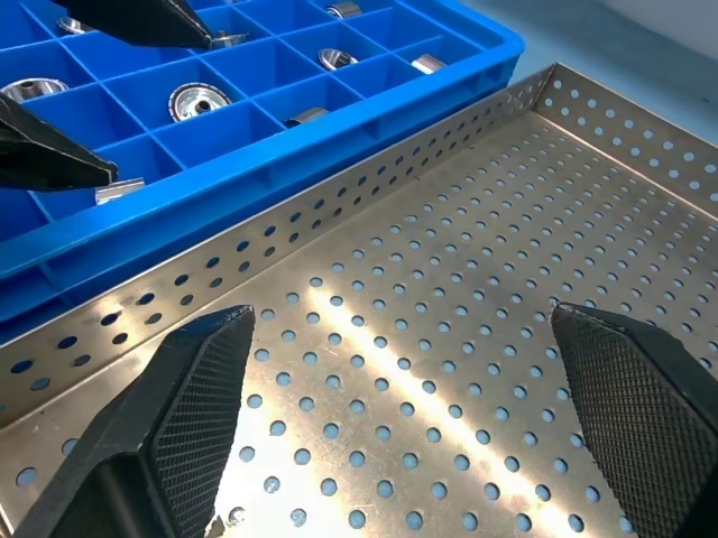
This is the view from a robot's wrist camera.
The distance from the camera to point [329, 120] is 9.3 in.
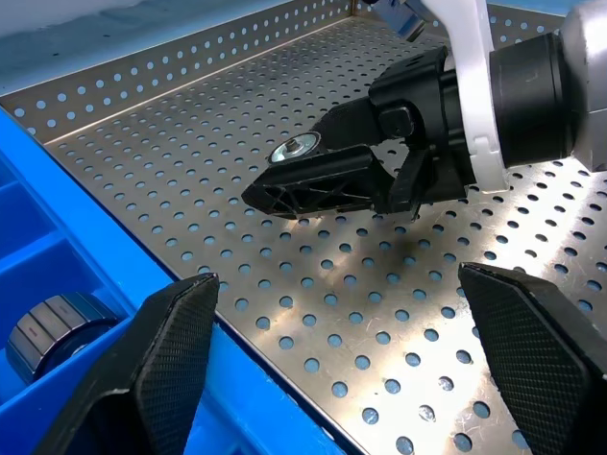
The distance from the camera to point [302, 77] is 15.8 in.
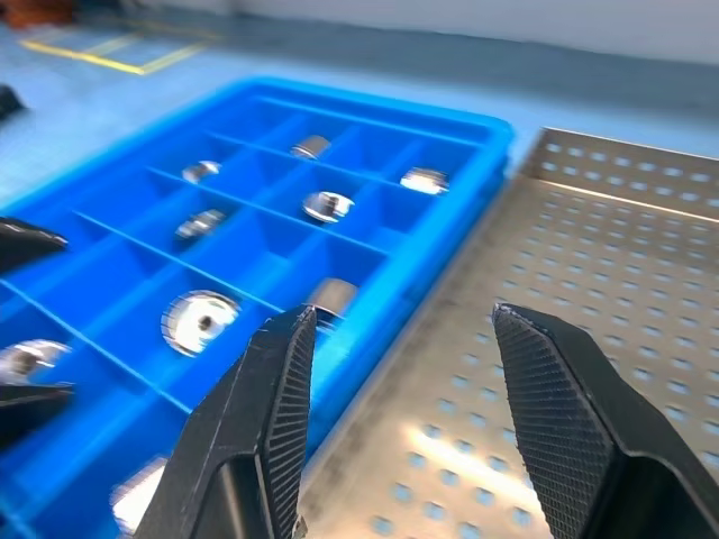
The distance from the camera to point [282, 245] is 11.6 in.
